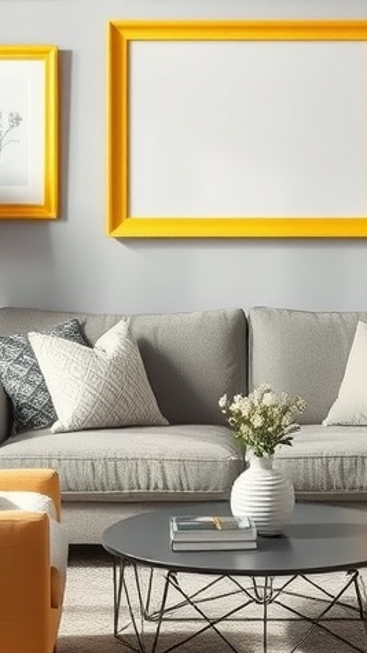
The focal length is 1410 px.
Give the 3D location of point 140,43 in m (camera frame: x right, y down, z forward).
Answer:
(-0.16, -1.05, 5.20)

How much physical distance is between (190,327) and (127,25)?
115 centimetres

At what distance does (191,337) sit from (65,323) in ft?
1.47

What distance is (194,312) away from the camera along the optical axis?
17.1 feet

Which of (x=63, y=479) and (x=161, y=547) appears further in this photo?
(x=63, y=479)

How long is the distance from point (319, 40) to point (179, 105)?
0.58 meters

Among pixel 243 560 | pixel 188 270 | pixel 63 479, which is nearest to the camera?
pixel 243 560

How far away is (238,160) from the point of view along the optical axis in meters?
5.23

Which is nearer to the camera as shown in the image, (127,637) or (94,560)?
(127,637)

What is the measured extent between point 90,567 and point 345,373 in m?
1.09

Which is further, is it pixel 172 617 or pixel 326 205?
pixel 326 205

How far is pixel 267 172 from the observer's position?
5226mm

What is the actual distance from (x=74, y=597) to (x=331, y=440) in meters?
0.94

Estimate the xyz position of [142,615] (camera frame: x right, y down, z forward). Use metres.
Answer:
(-0.11, 0.80, 4.02)

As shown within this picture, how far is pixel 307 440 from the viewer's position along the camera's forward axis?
4574mm

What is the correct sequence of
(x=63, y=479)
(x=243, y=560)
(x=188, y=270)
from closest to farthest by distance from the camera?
(x=243, y=560), (x=63, y=479), (x=188, y=270)

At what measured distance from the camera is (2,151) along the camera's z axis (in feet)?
17.3

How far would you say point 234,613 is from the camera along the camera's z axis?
4.02m

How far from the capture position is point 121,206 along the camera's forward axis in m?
5.25

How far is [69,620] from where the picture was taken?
4048 millimetres

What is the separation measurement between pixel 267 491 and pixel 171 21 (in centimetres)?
214

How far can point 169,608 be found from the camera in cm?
403

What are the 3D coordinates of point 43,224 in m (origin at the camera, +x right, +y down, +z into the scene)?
(-0.53, -0.38, 5.30)
